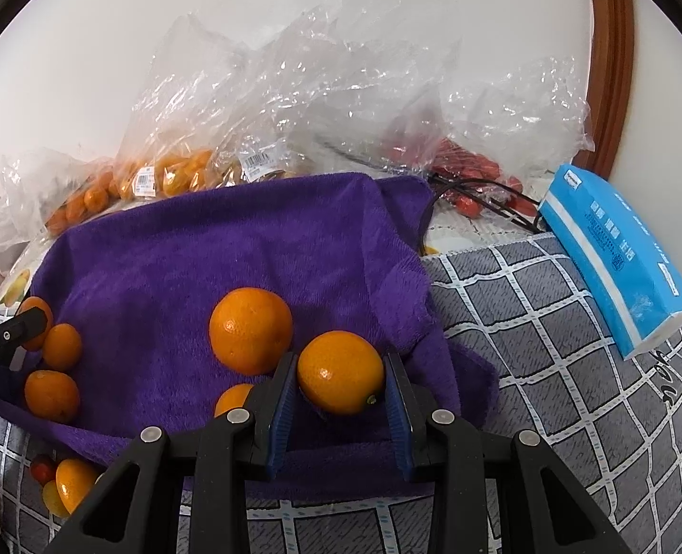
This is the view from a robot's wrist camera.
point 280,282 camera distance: 19 cm
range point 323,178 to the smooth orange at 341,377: 17 cm
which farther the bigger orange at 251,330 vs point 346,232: point 346,232
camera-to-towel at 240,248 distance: 21 cm
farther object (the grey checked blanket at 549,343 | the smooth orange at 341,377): the grey checked blanket
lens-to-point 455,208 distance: 25 cm
